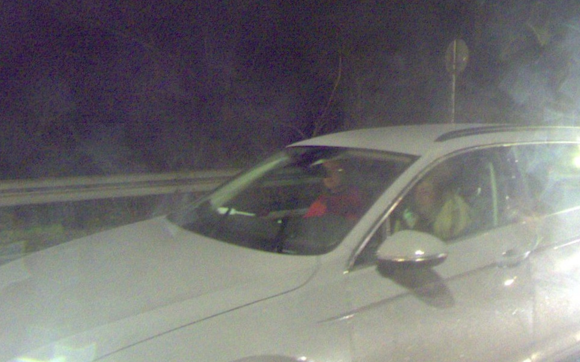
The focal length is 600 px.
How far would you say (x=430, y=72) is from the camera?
22993mm

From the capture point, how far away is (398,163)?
294 cm

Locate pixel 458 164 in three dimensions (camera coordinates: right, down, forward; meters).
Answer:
(0.88, -0.08, 3.06)

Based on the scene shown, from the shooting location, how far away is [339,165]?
361 centimetres

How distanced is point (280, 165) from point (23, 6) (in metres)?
14.2

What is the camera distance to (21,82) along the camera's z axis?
1421 cm

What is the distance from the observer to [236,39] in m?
17.7

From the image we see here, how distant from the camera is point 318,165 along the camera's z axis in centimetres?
303

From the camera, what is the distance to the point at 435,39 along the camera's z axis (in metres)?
22.4

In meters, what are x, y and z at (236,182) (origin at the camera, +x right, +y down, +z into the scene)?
(-0.30, 0.00, 3.59)

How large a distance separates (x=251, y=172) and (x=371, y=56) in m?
13.0

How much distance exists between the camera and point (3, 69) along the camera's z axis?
15.4 m

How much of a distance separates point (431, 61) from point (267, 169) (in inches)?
805

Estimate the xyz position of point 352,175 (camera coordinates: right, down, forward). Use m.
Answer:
(0.38, -0.03, 3.57)

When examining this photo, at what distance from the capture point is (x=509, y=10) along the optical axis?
2183cm
